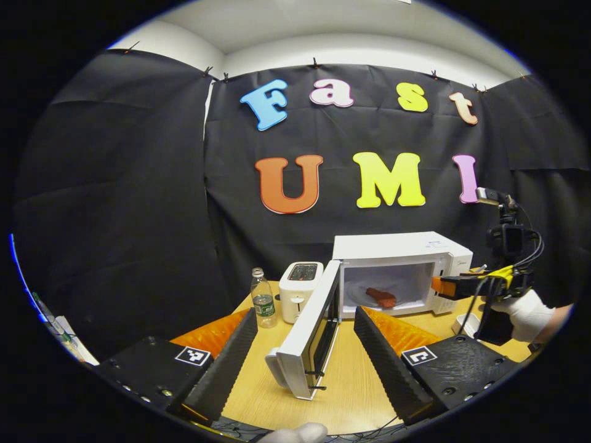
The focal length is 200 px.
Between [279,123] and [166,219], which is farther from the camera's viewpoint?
[279,123]

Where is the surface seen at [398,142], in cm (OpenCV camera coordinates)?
(48.5, -43.8, 78.5)

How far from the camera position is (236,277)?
93.9 centimetres

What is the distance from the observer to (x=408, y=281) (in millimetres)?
580

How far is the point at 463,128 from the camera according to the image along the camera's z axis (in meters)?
0.66

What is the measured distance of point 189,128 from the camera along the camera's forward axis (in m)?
0.70

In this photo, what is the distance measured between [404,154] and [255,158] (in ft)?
2.33

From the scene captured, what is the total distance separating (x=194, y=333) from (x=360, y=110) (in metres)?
1.06

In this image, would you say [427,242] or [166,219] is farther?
[166,219]

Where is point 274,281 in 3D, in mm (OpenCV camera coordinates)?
(-98, 312, 862)

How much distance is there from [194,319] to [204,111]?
3.687 feet

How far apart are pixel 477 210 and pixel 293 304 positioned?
40.49 inches

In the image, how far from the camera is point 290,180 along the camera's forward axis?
0.86 metres

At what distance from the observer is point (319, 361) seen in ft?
1.01

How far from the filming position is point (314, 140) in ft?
2.75

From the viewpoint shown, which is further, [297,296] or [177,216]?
[177,216]

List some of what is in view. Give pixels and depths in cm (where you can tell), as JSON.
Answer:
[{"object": "microwave", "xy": [402, 271], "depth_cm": 60.5}, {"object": "toaster", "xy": [300, 289], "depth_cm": 49.4}, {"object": "bottle", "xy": [263, 299], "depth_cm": 48.8}, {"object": "worktop", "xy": [349, 381]}]

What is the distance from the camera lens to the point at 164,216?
0.66m
